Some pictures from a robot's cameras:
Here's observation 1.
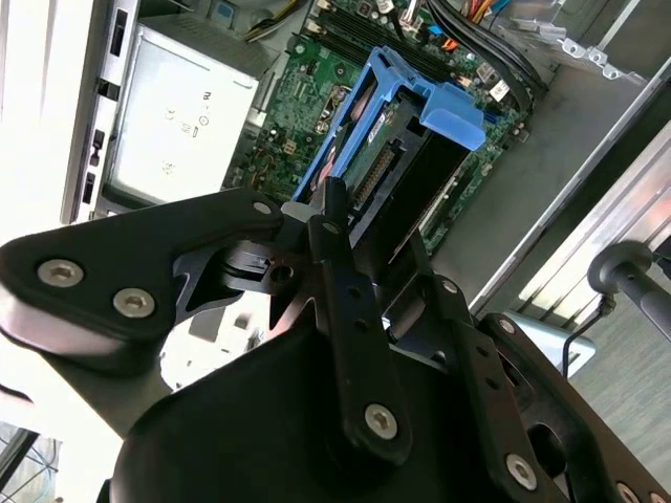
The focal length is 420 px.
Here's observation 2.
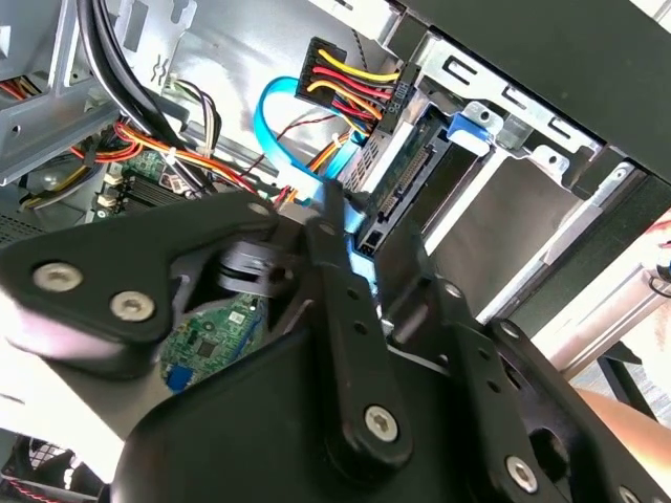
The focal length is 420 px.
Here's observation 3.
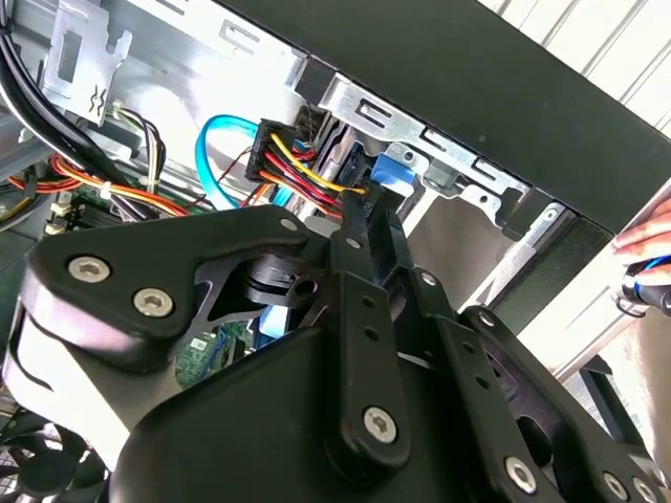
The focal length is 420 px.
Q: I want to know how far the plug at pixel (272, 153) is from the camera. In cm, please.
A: 16.0 cm
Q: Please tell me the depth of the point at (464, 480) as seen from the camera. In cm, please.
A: 7.0 cm
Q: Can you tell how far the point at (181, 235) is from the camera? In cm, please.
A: 8.9 cm
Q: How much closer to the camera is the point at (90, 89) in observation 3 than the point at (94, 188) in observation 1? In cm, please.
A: 7.0 cm
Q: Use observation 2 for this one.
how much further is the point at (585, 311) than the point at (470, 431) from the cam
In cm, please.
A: 34.1 cm
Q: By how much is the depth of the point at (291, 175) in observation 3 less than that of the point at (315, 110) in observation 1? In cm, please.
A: 25.5 cm
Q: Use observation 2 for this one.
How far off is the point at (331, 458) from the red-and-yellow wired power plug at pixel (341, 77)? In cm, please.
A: 12.7 cm
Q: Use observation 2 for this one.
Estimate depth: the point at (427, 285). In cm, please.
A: 12.3 cm
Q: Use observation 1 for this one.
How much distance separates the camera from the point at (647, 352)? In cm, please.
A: 184.8 cm
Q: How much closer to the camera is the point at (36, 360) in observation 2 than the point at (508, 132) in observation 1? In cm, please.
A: 36.5 cm
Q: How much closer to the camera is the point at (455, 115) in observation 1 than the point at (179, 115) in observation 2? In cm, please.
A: 19.2 cm
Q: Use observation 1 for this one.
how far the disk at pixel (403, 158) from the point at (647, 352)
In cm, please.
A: 226.6 cm
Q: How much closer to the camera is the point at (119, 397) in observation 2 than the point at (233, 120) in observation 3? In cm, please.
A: 12.2 cm
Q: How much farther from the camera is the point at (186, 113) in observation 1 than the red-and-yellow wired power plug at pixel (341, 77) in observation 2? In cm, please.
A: 13.3 cm
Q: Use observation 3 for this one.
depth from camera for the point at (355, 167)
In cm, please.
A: 16.9 cm
